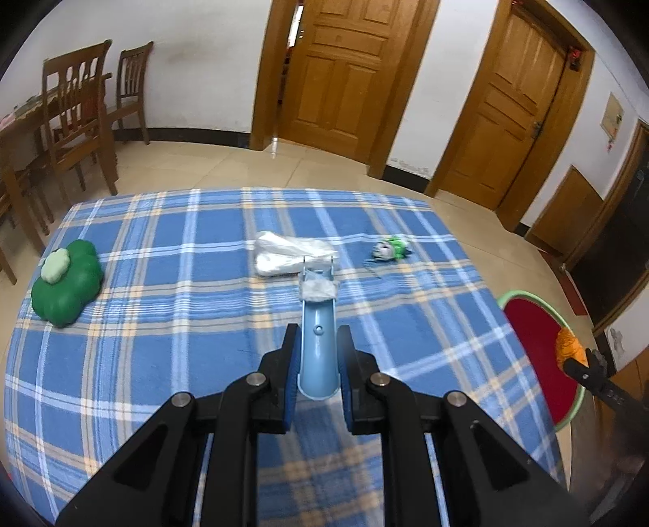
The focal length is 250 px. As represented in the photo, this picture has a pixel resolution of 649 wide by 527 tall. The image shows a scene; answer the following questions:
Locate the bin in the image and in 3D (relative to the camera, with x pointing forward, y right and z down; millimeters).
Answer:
[530,336], at (341, 404, 132)

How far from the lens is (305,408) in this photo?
0.148 metres

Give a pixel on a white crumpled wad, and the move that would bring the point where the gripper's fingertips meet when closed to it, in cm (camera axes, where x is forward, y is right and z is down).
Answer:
(319, 290), offset (-0.4, -0.1, -2.3)

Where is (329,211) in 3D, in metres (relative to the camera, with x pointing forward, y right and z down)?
(0.300, 0.010, -0.069)

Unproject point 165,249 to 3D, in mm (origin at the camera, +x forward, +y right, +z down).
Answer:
(210, -154, -18)

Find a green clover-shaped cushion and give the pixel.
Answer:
(67, 284)

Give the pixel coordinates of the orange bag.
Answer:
(567, 345)

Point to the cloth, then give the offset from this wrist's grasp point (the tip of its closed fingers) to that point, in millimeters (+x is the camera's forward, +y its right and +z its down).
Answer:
(169, 316), offset (38, -120, 3)

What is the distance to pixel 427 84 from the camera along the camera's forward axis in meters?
1.132

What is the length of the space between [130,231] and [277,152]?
5.486 feet

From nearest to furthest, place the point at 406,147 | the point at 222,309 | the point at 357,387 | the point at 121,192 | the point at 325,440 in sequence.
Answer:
the point at 357,387 < the point at 325,440 < the point at 222,309 < the point at 121,192 < the point at 406,147

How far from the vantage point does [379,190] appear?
5.123 feet

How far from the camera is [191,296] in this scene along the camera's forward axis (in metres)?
0.185

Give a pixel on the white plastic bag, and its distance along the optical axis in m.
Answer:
(284, 257), 0.208 m

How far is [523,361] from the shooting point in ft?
0.651

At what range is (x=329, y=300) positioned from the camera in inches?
5.05

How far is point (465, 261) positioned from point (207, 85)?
1908 mm

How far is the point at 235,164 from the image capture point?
4.783 feet

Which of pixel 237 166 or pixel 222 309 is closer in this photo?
pixel 222 309

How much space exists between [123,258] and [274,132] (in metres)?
1.958

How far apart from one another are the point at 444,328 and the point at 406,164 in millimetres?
1649

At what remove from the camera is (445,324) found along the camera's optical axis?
21.7cm

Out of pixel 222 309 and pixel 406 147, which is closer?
pixel 222 309
